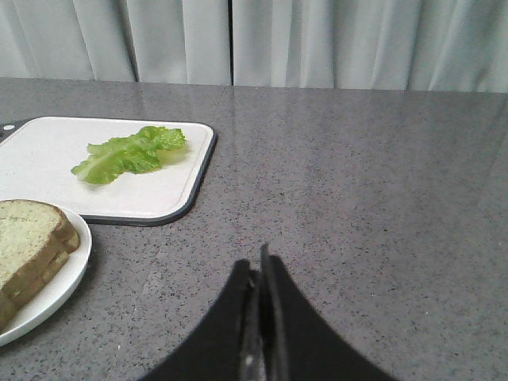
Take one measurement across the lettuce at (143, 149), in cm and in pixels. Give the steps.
True size: about 14.9 cm
Endpoints: (72, 172), (184, 137)
Size in pixels = sqrt((184 - 72)^2 + (172 - 137)^2) = 117 px
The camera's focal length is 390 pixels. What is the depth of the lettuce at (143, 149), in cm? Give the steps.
Distance from the camera = focal length * true size / size in pixels = 390 * 14.9 / 117 = 49.7 cm
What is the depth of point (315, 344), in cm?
7.1
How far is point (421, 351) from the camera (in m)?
0.31
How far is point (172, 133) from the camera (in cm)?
55.0
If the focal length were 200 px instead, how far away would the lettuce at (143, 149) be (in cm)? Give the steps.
Distance from the camera = focal length * true size / size in pixels = 200 * 14.9 / 117 = 25.5 cm
